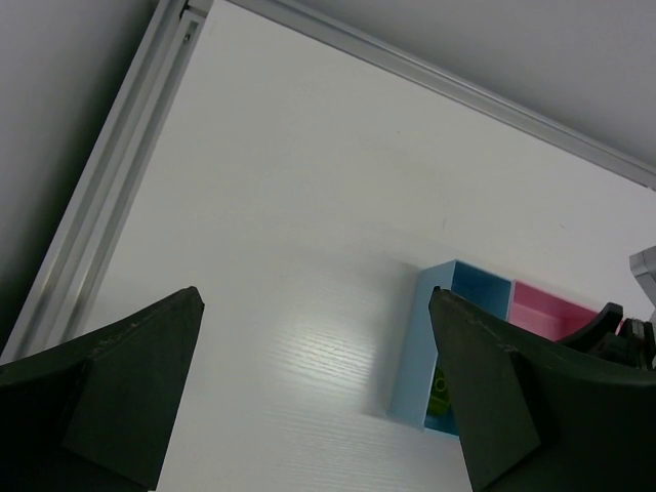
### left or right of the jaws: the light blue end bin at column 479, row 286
right

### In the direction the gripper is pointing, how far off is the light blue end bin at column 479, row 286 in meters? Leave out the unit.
0.176

